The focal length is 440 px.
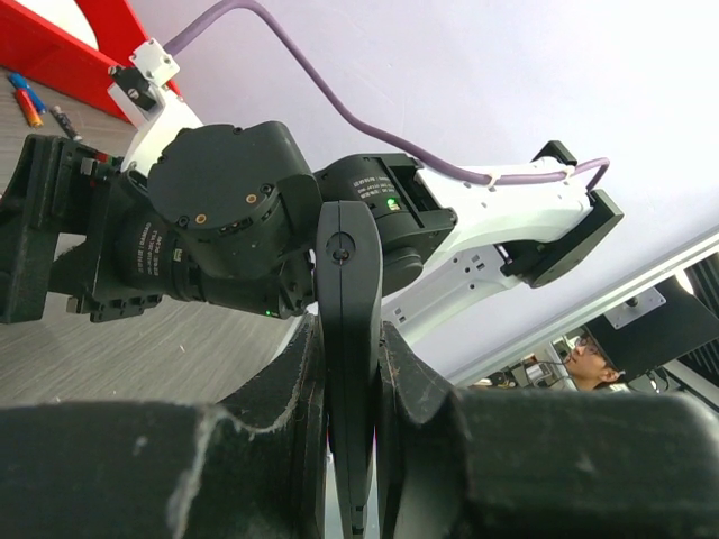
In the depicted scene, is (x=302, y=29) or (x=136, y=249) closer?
(x=136, y=249)

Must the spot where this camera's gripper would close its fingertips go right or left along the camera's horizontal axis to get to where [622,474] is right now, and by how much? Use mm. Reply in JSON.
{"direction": "right", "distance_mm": 22}

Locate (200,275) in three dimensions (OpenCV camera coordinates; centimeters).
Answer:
(-9.0, 0.2, 24.9)

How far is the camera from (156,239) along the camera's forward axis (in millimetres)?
249

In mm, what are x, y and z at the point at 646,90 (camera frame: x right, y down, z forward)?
(491, -312, 748)

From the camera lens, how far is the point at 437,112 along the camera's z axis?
77.6 centimetres

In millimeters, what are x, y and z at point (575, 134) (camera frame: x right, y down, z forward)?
(380, -244, 774)

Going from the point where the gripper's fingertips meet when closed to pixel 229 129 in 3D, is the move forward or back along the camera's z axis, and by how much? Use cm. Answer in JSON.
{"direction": "forward", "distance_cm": 4.6}

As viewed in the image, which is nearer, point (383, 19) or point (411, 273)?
point (411, 273)

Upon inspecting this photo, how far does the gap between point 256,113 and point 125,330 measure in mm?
505

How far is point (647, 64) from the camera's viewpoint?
2.420ft

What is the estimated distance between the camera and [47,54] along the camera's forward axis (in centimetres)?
44.7

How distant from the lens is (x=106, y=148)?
54.0 cm

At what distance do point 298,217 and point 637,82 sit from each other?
0.793m

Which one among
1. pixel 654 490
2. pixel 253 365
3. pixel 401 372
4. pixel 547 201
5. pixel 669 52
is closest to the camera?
pixel 654 490

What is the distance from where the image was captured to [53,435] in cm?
3.2

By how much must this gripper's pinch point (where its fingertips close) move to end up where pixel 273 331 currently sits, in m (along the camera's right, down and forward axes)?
(-0.133, 0.076, 0.544)

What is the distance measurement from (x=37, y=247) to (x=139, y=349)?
0.662ft

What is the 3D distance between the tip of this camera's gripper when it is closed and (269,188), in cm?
7.3

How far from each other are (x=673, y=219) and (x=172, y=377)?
34.17 inches

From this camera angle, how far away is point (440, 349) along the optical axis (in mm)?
883

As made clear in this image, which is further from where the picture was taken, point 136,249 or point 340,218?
point 136,249

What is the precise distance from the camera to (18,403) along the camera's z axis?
0.282 m

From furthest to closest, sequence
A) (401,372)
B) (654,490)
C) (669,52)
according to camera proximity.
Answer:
(669,52)
(401,372)
(654,490)

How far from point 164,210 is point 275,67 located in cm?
66.8

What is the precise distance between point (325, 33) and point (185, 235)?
0.687 metres

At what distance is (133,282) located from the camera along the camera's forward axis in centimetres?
25.9
